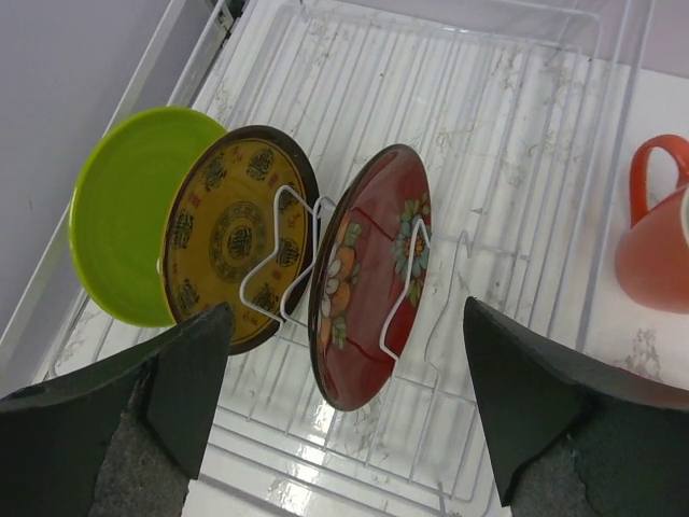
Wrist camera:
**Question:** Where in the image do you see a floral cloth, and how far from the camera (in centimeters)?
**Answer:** not in view

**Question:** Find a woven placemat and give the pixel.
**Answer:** woven placemat not found

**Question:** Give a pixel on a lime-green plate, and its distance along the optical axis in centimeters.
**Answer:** (124, 215), 26 centimeters

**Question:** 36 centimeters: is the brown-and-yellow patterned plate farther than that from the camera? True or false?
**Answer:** false

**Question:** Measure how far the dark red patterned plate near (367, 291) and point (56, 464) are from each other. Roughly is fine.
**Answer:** around 19 centimeters

